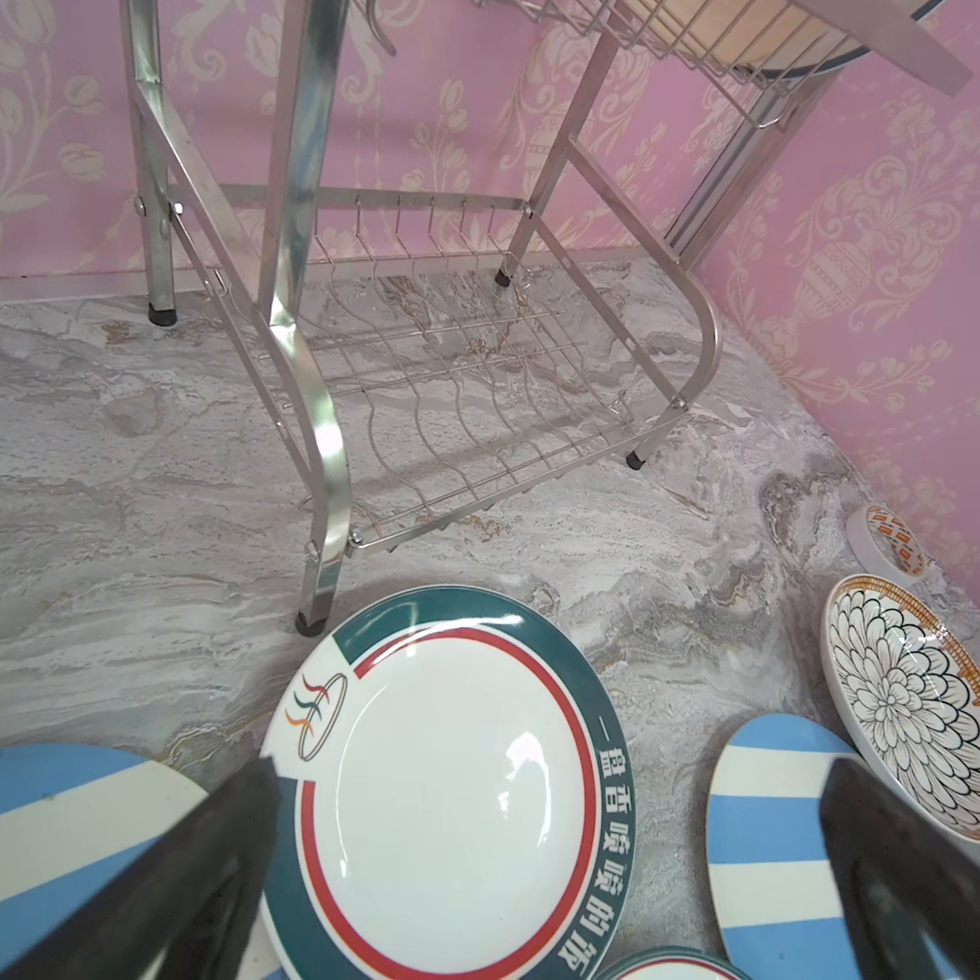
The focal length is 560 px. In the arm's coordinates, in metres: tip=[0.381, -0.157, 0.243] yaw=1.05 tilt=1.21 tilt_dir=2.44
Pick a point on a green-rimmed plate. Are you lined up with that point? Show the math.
Green-rimmed plate: at (452, 863)
Where the gripper would land if lowered vertically: (326, 911)
Error right in the image ~ 0.058 m
Error up in the image ~ 0.021 m
Image right, in the arm's axes = (cos(yaw), sin(yaw)) = (cos(1.05), sin(1.05)) = (0.498, 0.867)
Image up, in the arm's axes = (-sin(yaw), cos(yaw)) = (-0.867, 0.498)
Move = error right * image right + error up * image up = 0.058 * (0.498, 0.867) + 0.021 * (-0.867, 0.498) = (0.011, 0.061) m
Goal = tip + move = (0.381, -0.157) + (0.011, 0.061) = (0.392, -0.096) m
Length of the move = sqrt(0.011**2 + 0.061**2) = 0.062 m
Lined up (within 0.02 m)? 0.062 >= 0.02, so no
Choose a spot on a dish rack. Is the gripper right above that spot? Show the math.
Dish rack: at (447, 366)
Where the gripper would land if lowered vertically: (326, 911)
Error right in the image ~ 0.017 m
Error up in the image ~ 0.357 m
Image right, in the arm's axes = (cos(yaw), sin(yaw)) = (cos(1.05), sin(1.05)) = (0.498, 0.867)
Image up, in the arm's axes = (-sin(yaw), cos(yaw)) = (-0.867, 0.498)
Move = error right * image right + error up * image up = 0.017 * (0.498, 0.867) + 0.357 * (-0.867, 0.498) = (-0.301, 0.193) m
Goal = tip + move = (0.381, -0.157) + (-0.301, 0.193) = (0.080, 0.036) m
Length of the move = sqrt((-0.301)**2 + 0.193**2) = 0.358 m
Lined up (within 0.02 m)? 0.358 >= 0.02, so no
